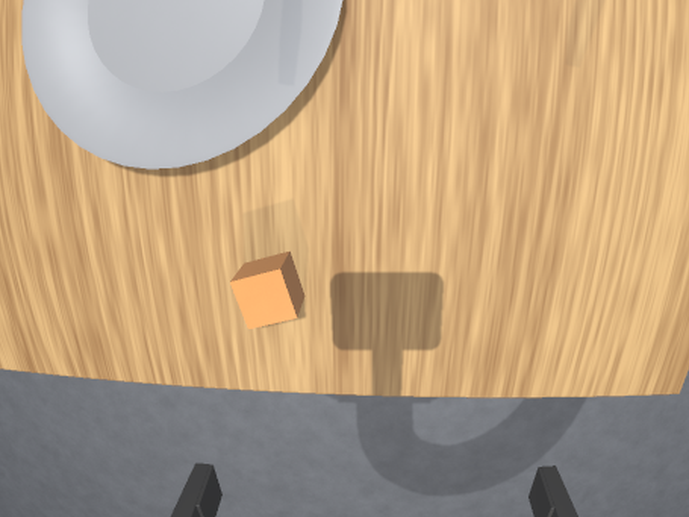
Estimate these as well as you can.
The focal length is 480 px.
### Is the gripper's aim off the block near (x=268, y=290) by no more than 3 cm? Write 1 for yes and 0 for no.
0

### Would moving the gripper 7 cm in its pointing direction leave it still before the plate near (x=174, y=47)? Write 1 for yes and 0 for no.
1

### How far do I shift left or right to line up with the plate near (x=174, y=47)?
Left: 9.4 cm.

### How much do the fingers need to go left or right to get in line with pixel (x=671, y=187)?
Right: 15.5 cm.

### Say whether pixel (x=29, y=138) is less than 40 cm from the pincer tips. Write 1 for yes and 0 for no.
1

